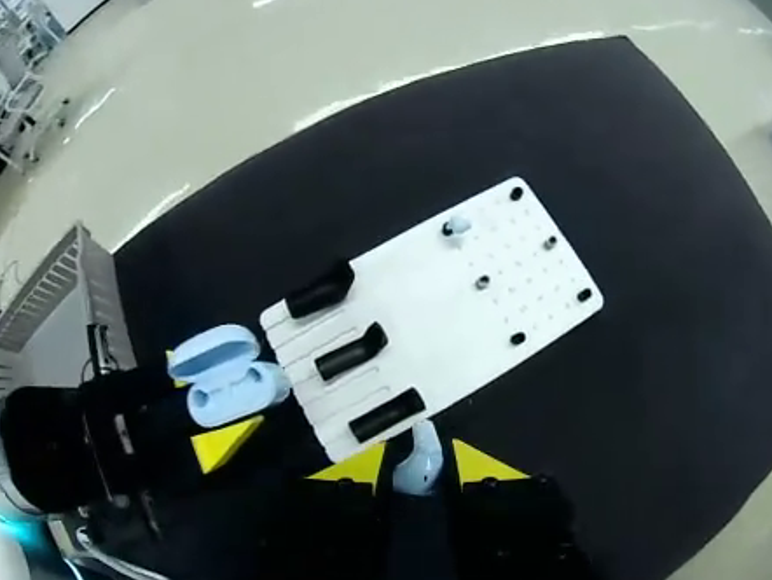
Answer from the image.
1. how wide would u say the white board at (470, 280) is
I need it in centimetres. Roughly is fine. Don't use digits.
sixteen centimetres
2. Range to the white board at (470, 280)? I need it in centimetres. Roughly is fine. Don't use digits.
thirty-four centimetres
3. Report the point-to-point distance between the case at (227, 371) and the white board at (470, 280). I need it in centimetres. Roughly is fine. Don't use digits.
twenty-three centimetres
